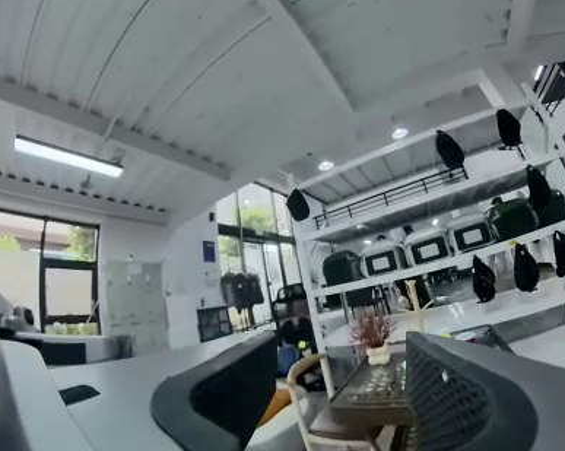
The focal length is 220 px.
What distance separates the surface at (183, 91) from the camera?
1.87m
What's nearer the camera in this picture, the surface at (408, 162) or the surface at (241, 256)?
The surface at (408, 162)
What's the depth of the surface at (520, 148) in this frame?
1.10m
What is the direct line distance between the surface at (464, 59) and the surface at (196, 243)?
5.24m
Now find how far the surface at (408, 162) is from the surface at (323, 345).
1.56m
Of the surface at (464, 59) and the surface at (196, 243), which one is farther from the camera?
The surface at (196, 243)
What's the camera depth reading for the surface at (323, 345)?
1.45m
